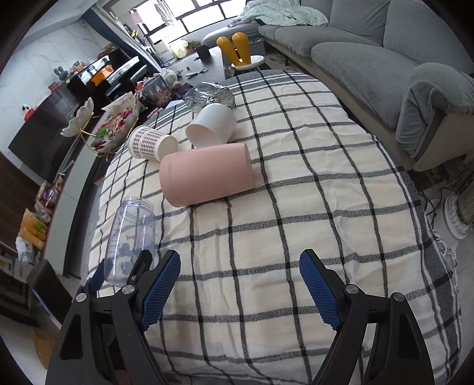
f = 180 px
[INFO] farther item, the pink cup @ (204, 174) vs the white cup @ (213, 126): the white cup
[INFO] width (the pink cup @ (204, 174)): 6.4 cm
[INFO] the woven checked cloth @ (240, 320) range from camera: 16.6 cm
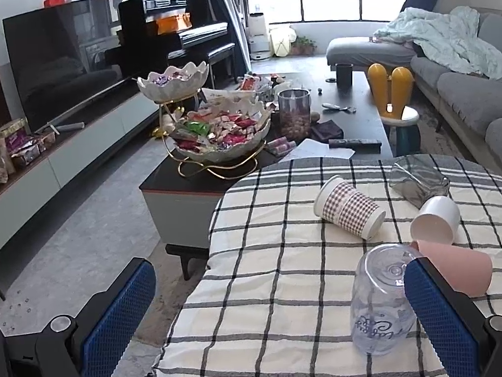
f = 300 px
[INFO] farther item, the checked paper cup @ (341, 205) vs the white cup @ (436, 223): the checked paper cup
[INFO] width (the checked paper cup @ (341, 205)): 5.9 cm
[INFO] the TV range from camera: 140.4 cm
